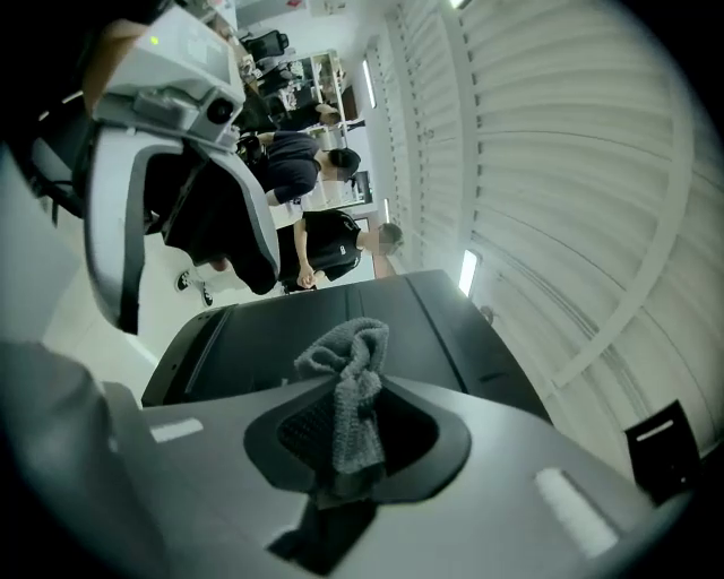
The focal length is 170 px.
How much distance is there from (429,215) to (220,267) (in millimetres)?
3309

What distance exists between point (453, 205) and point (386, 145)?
116.67 inches

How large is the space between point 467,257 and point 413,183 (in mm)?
2242

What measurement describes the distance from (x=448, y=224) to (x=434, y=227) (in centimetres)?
45.9

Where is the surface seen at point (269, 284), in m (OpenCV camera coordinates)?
(-0.054, -0.003, 0.093)

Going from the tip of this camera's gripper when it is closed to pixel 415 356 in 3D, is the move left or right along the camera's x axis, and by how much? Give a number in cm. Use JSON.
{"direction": "right", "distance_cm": 8.3}

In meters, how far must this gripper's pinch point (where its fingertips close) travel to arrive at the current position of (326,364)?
0.018

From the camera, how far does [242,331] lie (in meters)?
0.320

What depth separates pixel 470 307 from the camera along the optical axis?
0.314 metres

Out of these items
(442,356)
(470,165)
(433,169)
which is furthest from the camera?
(433,169)

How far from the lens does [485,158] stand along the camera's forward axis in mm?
1236

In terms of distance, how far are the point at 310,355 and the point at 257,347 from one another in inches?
9.55

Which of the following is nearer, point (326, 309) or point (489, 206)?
point (326, 309)

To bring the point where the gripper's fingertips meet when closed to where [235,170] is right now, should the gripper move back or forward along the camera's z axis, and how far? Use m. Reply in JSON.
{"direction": "back", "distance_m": 0.021}

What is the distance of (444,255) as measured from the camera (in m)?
2.629

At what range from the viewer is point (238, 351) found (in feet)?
0.912

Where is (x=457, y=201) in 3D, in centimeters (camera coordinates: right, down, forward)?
(108.7, -99.7, 169.3)

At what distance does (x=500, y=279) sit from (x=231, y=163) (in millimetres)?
2092

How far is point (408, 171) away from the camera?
2.741 m

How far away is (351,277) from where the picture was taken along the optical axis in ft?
7.971

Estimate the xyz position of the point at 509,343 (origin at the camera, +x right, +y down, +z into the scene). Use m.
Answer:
(1.544, 0.574, 1.429)

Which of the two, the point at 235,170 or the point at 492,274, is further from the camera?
the point at 492,274

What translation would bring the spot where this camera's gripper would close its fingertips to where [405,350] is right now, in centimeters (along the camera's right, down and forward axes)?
(7.1, 3.8, 13.6)

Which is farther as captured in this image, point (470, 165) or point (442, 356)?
point (470, 165)

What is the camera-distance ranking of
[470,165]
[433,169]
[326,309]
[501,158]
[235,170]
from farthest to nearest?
[433,169] > [470,165] > [501,158] > [326,309] > [235,170]

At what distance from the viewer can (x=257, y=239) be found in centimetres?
8.8

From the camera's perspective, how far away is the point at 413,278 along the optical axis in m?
0.397
